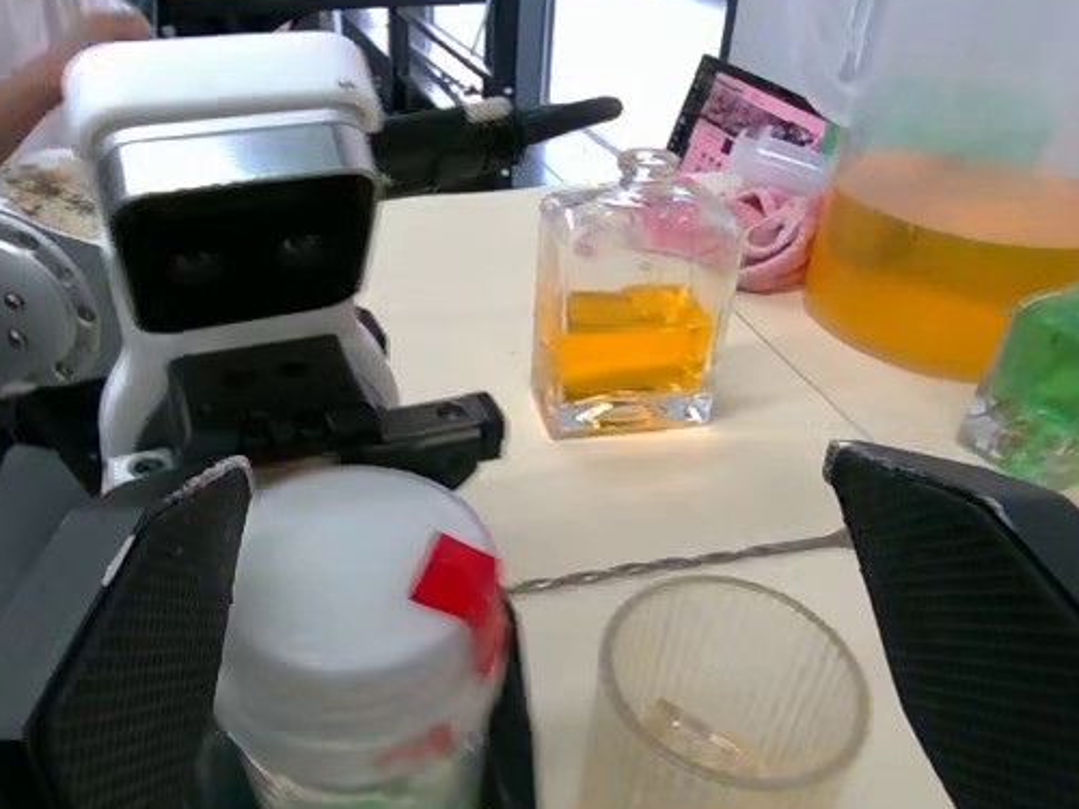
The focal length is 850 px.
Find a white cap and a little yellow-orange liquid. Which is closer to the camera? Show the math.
White cap: at (352, 680), depth ~ 10.6 cm
Little yellow-orange liquid: at (931, 242), depth ~ 48.0 cm
Depths: 10.6 < 48.0
Closer: white cap
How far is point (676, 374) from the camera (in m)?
0.437
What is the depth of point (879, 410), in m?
0.476
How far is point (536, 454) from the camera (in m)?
0.440
